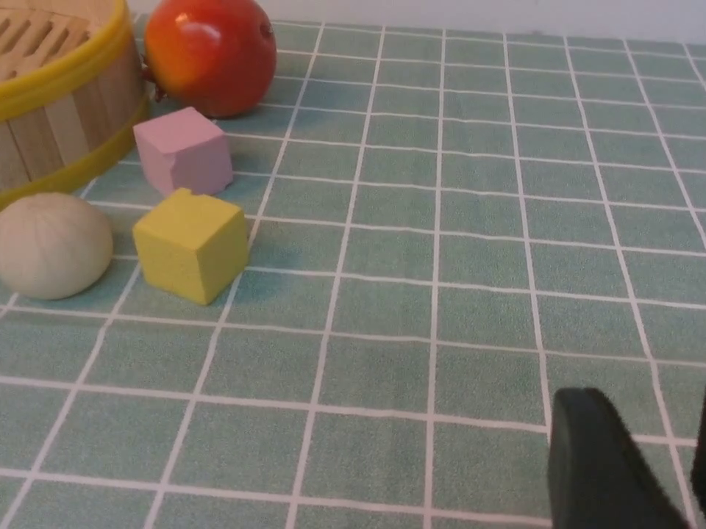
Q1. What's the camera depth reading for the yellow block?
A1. 29.1 cm.

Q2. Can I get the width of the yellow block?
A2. Approximately 5.4 cm.

